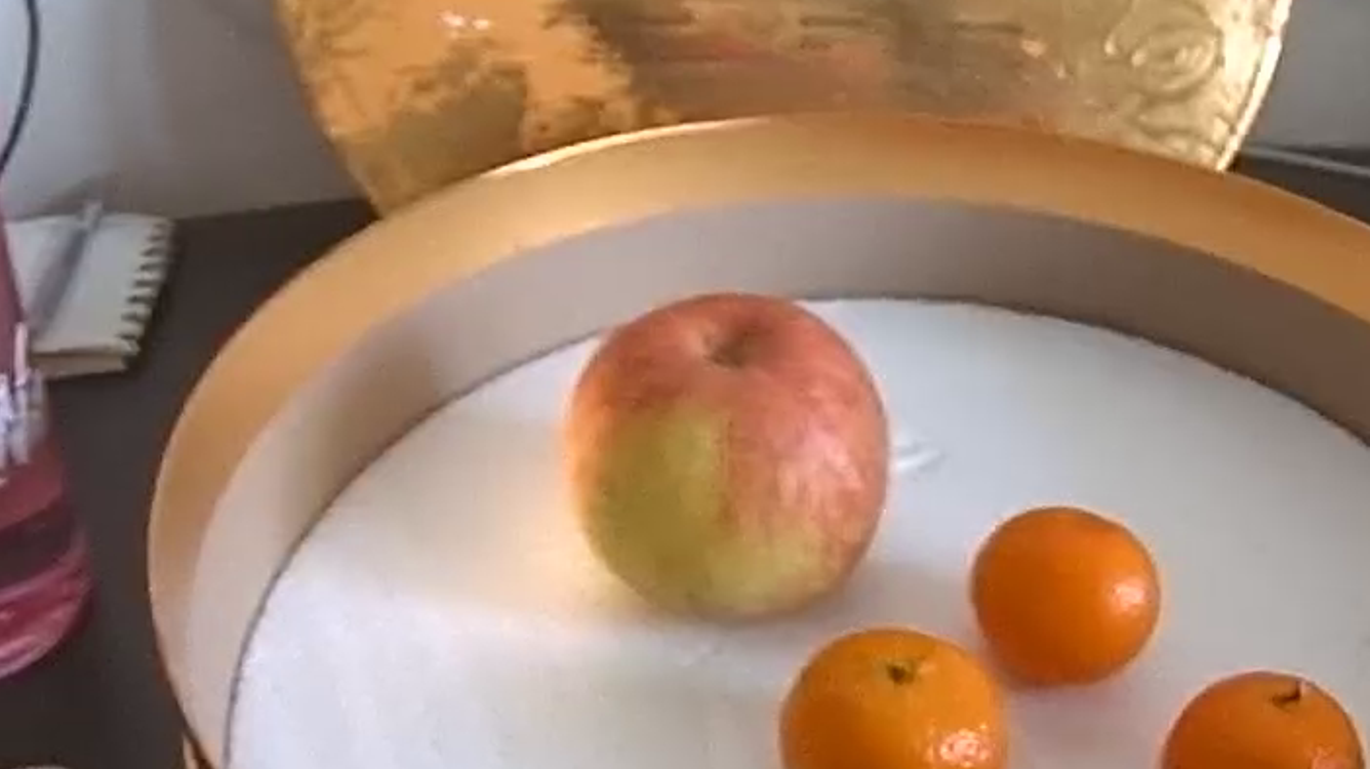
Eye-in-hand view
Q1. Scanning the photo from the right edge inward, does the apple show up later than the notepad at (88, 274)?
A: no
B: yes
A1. A

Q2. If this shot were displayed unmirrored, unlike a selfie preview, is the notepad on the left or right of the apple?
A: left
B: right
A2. A

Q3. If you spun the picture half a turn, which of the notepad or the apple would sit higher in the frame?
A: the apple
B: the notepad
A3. A

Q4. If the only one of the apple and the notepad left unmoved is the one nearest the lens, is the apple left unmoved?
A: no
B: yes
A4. B

